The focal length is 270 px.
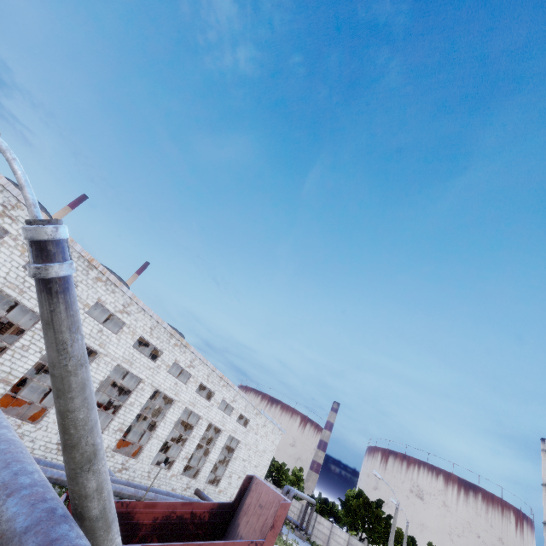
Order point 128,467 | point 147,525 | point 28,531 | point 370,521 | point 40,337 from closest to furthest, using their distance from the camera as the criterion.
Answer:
point 28,531
point 147,525
point 40,337
point 128,467
point 370,521

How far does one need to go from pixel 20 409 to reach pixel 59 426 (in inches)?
926

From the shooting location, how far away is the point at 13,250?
1520cm

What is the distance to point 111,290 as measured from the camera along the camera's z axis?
1967cm

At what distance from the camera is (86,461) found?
7.77 ft

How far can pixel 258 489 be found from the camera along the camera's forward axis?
1090cm

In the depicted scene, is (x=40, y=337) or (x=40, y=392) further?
(x=40, y=392)

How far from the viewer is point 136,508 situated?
966cm

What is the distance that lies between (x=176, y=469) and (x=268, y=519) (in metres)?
21.6

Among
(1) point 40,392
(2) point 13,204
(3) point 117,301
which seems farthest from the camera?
(1) point 40,392

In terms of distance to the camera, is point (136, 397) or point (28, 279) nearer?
point (28, 279)

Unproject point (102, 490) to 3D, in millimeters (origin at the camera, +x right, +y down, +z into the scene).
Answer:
(-1560, 1998, 2502)

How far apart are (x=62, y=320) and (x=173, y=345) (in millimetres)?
24307

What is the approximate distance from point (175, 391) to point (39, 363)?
18306 mm

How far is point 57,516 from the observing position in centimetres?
232

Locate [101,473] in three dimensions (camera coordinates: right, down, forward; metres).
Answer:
(-1.56, 1.83, 2.49)

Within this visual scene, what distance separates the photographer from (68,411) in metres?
2.25

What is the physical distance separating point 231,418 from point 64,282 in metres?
34.6

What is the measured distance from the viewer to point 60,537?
2141 mm

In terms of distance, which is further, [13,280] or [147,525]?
[13,280]

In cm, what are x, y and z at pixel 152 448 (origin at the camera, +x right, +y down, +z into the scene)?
(-1050, 1524, 2373)

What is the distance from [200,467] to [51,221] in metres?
34.9

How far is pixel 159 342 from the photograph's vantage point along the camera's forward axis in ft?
76.3
